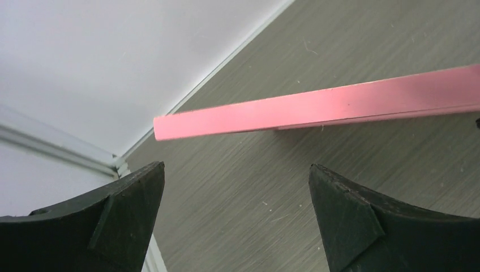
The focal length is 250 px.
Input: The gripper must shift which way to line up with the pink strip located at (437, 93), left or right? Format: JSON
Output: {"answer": "right"}
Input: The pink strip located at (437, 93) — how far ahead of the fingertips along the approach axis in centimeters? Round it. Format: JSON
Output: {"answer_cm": 2}
